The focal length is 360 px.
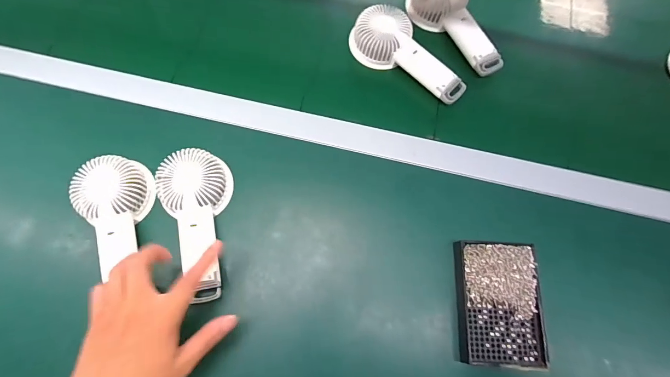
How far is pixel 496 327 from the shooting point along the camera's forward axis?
1.350 feet

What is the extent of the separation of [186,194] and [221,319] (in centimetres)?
14.7

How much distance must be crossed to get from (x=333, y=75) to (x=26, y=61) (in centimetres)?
43.5

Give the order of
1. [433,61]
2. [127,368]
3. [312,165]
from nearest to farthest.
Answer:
[127,368] → [433,61] → [312,165]

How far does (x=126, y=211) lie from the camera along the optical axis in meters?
0.405

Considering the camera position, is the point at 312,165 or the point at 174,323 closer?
the point at 174,323

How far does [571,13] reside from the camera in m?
0.579

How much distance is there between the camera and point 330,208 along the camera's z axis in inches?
28.48

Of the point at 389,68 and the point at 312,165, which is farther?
the point at 312,165

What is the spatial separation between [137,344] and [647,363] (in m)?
0.588

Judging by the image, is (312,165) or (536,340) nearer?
(536,340)

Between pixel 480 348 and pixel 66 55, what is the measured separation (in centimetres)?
67.7

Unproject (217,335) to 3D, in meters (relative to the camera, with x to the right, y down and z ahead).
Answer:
(-0.113, 0.141, 0.337)

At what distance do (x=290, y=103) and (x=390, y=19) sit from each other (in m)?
0.178

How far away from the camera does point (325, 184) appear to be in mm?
720

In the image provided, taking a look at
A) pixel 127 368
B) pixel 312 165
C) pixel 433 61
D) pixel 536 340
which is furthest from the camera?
pixel 312 165

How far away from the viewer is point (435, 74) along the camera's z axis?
499mm

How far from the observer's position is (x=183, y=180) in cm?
40.7

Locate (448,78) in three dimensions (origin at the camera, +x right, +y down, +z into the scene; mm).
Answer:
(154, -149, 495)

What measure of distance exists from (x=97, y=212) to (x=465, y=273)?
43.0 centimetres

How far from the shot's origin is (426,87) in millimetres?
510

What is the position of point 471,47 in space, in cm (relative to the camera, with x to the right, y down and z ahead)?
(19.3, -19.9, 51.8)

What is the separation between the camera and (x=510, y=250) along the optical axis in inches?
16.96
